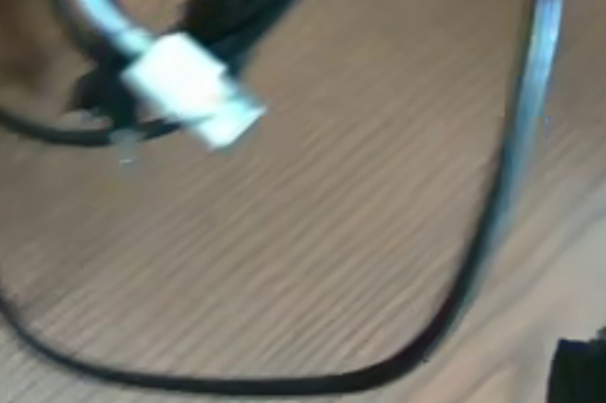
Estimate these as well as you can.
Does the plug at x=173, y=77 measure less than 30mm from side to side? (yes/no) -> yes
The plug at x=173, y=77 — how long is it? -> 26mm
